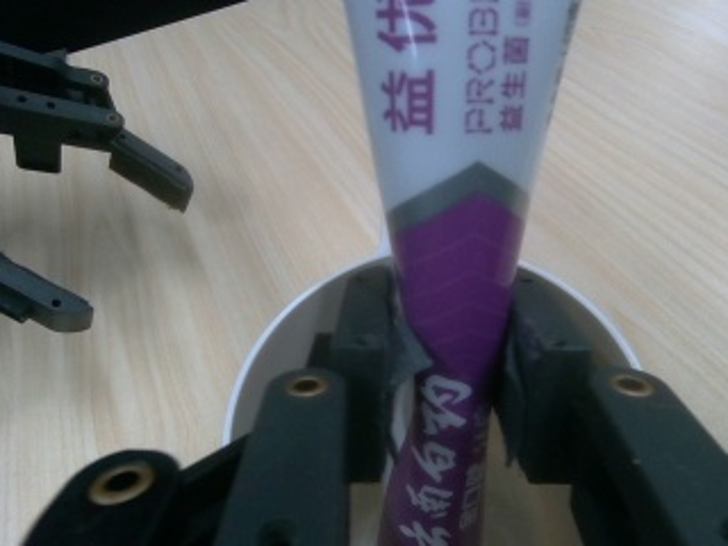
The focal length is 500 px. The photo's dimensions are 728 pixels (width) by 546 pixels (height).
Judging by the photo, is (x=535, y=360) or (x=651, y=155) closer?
(x=535, y=360)

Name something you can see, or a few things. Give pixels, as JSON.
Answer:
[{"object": "toothpaste tube", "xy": [458, 171]}]

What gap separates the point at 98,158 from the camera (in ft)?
1.084

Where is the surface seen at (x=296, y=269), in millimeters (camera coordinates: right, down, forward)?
(-33, -2, 247)

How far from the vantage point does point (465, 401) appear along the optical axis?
78mm

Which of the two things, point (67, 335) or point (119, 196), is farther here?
point (119, 196)

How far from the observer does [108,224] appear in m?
0.288

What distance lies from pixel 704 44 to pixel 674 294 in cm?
23.5

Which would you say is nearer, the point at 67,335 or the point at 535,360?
the point at 535,360

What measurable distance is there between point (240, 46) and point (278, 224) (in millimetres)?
217

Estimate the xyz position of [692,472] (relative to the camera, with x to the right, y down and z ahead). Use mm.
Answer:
(36, 22, 52)

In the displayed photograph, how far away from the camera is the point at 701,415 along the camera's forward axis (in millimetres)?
174

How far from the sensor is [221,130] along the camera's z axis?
333 millimetres

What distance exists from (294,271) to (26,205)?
18.4 cm

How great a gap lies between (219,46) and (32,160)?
221mm

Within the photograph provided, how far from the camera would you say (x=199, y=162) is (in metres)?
0.314

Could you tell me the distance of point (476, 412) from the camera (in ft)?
0.261

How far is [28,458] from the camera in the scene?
0.203 metres
